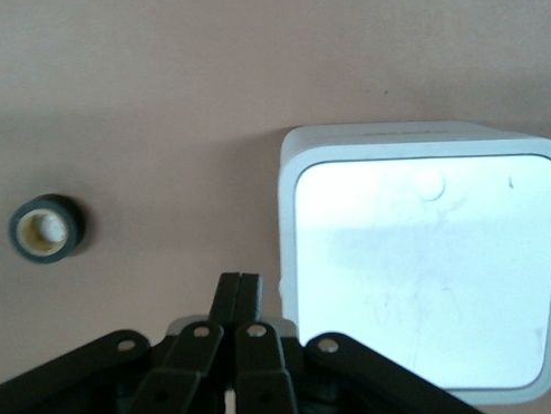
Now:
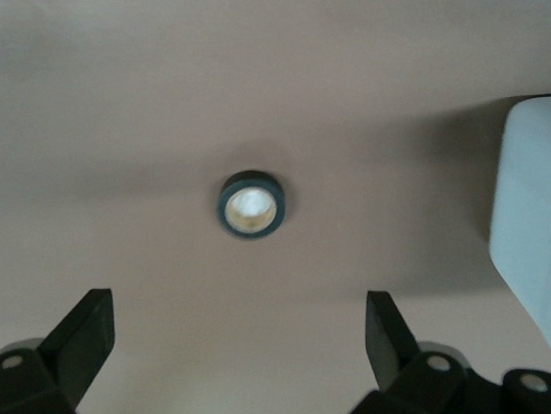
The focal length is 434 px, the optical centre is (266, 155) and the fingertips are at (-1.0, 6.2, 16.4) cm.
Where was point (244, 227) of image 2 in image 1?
[36, 250]
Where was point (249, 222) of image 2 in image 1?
[41, 245]
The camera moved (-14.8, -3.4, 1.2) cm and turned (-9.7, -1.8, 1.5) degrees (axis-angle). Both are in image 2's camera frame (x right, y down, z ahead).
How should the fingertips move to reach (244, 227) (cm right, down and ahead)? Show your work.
Same point in image 1: (36, 250)
Lens distortion: small
Without the rotation = (36, 250) rotated by (9.7, 1.8, -1.5) degrees = (60, 180)
Shift in x = 60 - 244 = -184 px
Pixels from centre = 60 - 266 = -206 px
Depth = (focal length × move right - pixels from centre × move ahead) / shift = (434 × (-14.8) - (-206) × 1.2) / (-184) = (-6423.2 - (-247.2)) / (-184) = -6176 / (-184) = 33.6 cm
Right of the camera = (x - centre x) × depth / focal length = (244 - 266) × 33.6 / 434 = -1.7 cm
Down from the camera = (y - centre y) × depth / focal length = (227 - 155) × 33.6 / 434 = 5.6 cm
From the fingertips = (right, down, depth) - fingertips = (-1.7, 5.6, 33.6) - (-1.0, 6.2, 16.4) = (-0.7, -0.6, 17.2) cm
Would closing now pinch that exact spot? no
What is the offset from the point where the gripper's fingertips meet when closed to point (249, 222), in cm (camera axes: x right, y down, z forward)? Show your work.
Same point in image 1: (41, 245)
Lens distortion: small
Without the rotation = (41, 245) rotated by (9.7, 1.8, -1.5) degrees = (64, 175)
Shift in x = 64 - 249 = -185 px
Pixels from centre = 64 - 266 = -202 px
Depth = (focal length × move right - pixels from centre × move ahead) / shift = (434 × (-14.8) - (-202) × 1.2) / (-185) = (-6423.2 - (-242.4)) / (-185) = -6180.8 / (-185) = 33.4 cm
Right of the camera = (x - centre x) × depth / focal length = (249 - 266) × 33.4 / 434 = -1.3 cm
Down from the camera = (y - centre y) × depth / focal length = (222 - 155) × 33.4 / 434 = 5.2 cm
From the fingertips = (right, down, depth) - fingertips = (-1.3, 5.2, 33.4) - (-1.0, 6.2, 16.4) = (-0.3, -1.0, 17.0) cm
Would closing now pinch that exact spot? no
